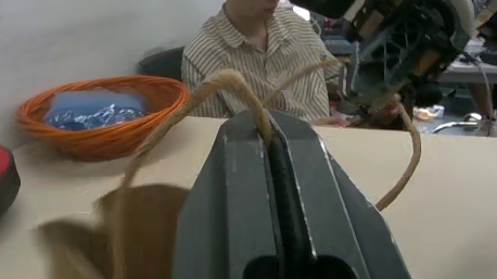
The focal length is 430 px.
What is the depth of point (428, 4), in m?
0.260
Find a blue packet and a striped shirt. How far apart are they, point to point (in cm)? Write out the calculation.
Blue packet: at (91, 110), depth ≈ 71.6 cm
Striped shirt: at (218, 62), depth ≈ 99.1 cm
Offset in the image plane ≈ 23.8 cm
Depth offset = 99.1 - 71.6 = 27.5 cm
Distance = √(offset in the image plane² + depth offset²) = √(23.8² + 27.5²) = 36.4 cm
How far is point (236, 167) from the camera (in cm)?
7.0
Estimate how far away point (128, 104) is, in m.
0.749
